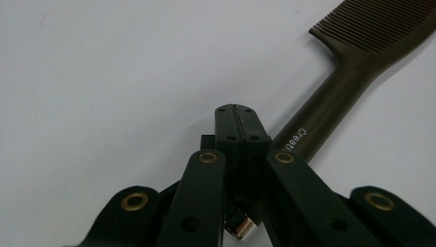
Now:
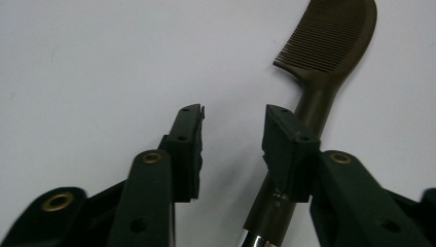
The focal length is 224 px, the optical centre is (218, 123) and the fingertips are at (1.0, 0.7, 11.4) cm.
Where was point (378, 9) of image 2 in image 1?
out of view
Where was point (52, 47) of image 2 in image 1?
[43, 14]
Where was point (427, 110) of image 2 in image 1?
out of view
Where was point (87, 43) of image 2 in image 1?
[82, 11]
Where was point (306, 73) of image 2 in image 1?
[345, 49]
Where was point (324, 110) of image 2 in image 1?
[354, 93]
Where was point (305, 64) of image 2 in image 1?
[347, 38]
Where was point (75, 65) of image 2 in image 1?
[68, 35]
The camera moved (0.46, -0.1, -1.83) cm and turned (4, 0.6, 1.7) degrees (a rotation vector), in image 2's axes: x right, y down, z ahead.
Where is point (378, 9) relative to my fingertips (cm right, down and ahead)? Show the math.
Same point in image 1: out of view, so can't triangulate
Depth ≈ 17.6 cm
Right of the camera ≈ 12.8 cm
Down from the camera ≈ -9.1 cm
Offset = (right, down, depth) - fingertips = (12.8, -9.1, 17.6) - (1.0, 0.7, 11.4) = (11.8, -9.8, 6.2) cm
Would the fingertips close on that exact spot? no
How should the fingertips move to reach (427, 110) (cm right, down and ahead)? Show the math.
Same point in image 1: out of view, so can't triangulate
Depth ≈ 14.0 cm
Right of the camera = (x - centre x) · depth / focal length = (427 - 218) · 14.0 / 224 = 13.1 cm
Down from the camera = (y - centre y) · depth / focal length = (110 - 123) · 14.0 / 224 = -0.8 cm
Offset = (right, down, depth) - fingertips = (13.1, -0.8, 14.0) - (1.0, 0.7, 11.4) = (12.1, -1.5, 2.6) cm
Would the fingertips close on that exact spot? no
